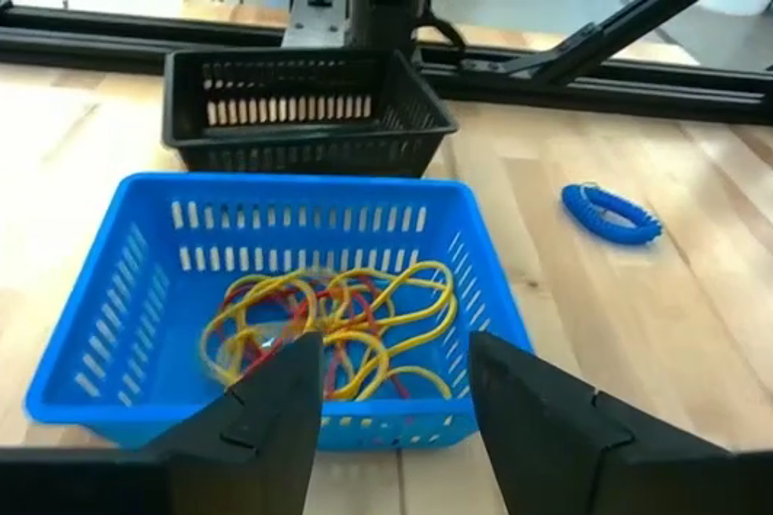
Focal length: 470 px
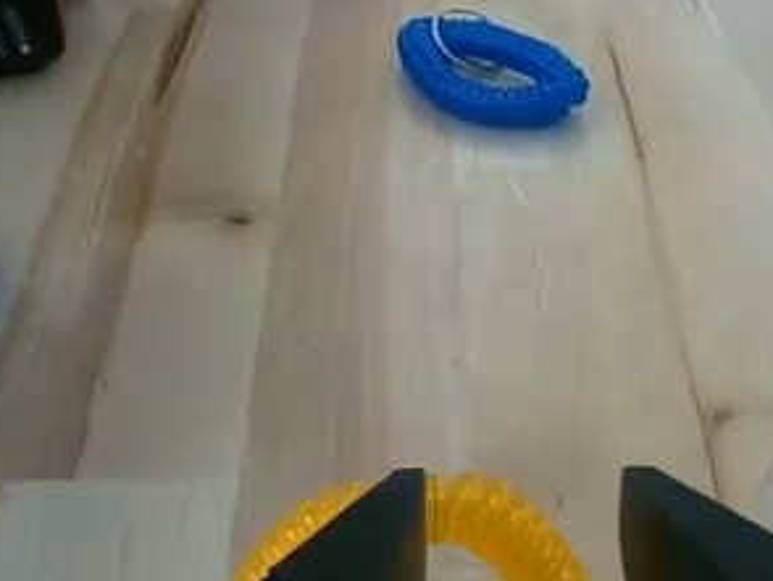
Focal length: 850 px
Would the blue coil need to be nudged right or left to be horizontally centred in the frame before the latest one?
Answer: left
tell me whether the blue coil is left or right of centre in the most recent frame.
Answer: right
